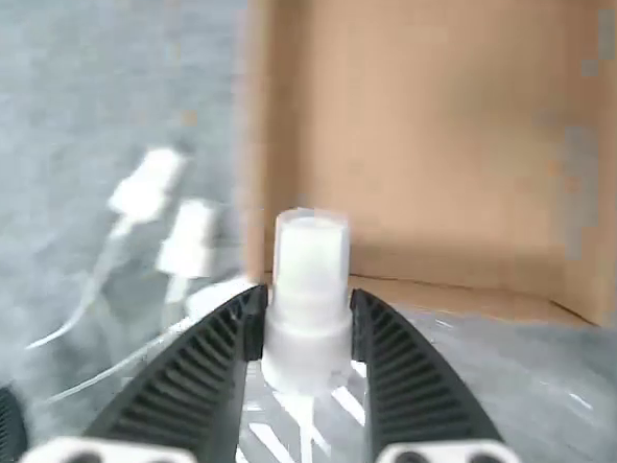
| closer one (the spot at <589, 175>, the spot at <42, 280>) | the spot at <589, 175> |
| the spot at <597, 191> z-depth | 22.8 cm |
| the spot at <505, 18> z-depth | 23.4 cm |
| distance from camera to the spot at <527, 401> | 24.2 cm |
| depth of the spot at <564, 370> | 23.6 cm |
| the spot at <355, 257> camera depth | 26.0 cm |
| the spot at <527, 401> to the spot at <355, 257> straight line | 11.6 cm |
